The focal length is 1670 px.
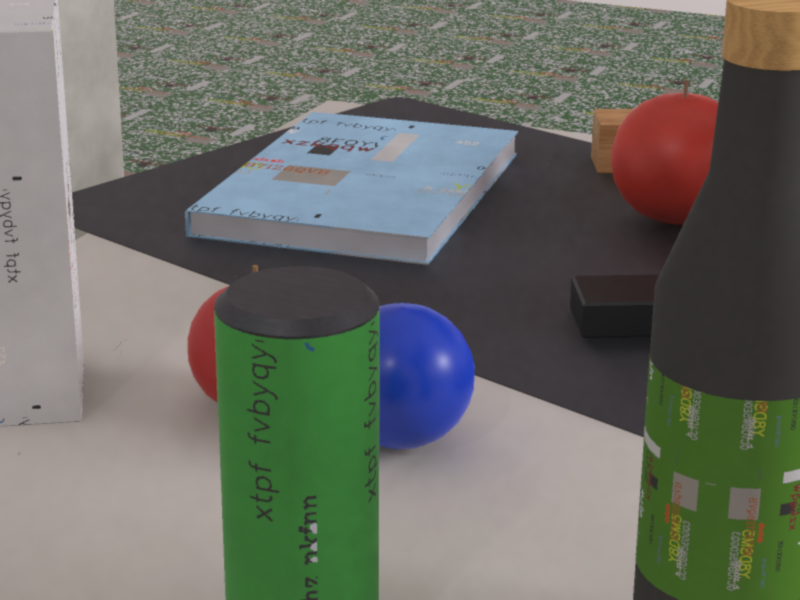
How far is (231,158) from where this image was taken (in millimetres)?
1101

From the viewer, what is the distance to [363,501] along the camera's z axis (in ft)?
1.797

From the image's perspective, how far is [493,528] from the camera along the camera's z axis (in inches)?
26.08

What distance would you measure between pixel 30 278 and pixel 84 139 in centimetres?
59.2

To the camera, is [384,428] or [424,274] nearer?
[384,428]

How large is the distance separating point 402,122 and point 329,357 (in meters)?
0.620

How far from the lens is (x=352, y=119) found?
3.704 ft

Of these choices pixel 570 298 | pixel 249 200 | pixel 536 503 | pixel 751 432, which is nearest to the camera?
pixel 751 432

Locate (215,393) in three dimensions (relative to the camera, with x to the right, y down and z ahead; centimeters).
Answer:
(-8.1, 4.1, 73.5)

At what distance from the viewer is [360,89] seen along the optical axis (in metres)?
4.615

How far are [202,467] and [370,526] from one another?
16.9 centimetres

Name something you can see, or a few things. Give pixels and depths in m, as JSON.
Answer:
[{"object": "ball", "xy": [420, 376], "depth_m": 0.689}, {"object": "block", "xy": [613, 305], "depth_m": 0.826}]

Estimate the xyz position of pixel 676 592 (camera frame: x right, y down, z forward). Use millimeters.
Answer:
(90, 95, 543)

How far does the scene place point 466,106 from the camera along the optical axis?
4465 millimetres

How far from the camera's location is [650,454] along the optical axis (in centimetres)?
54.0

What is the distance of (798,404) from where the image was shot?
511 millimetres

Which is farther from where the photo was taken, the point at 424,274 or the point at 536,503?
the point at 424,274

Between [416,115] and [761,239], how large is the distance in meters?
0.715
